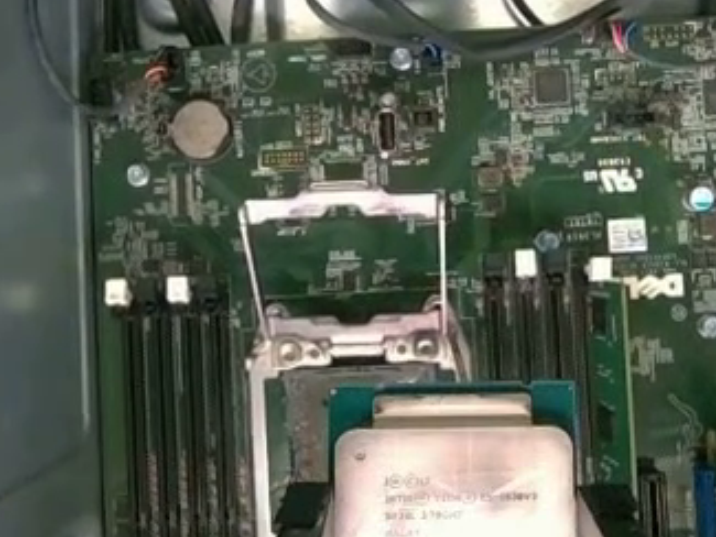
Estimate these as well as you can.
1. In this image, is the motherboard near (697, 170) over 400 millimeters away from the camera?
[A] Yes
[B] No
B
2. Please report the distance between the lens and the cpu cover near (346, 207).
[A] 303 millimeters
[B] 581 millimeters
A
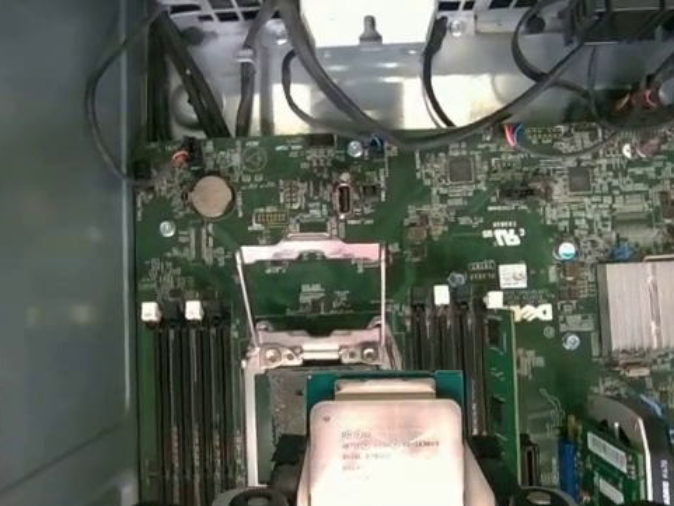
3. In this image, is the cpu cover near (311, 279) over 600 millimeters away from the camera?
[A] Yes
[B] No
B
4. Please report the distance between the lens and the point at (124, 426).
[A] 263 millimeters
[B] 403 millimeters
A
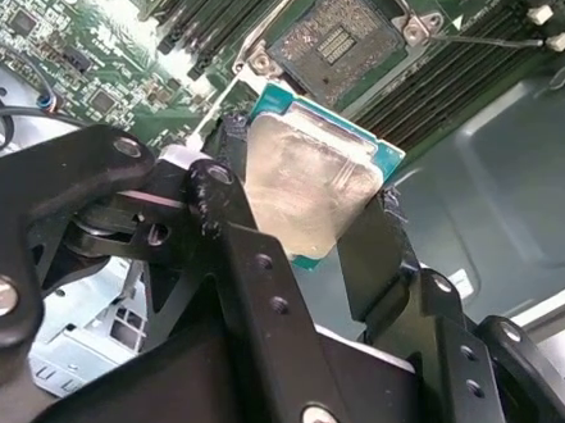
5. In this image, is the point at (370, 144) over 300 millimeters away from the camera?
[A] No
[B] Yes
A
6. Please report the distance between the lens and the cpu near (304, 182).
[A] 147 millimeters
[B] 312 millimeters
A
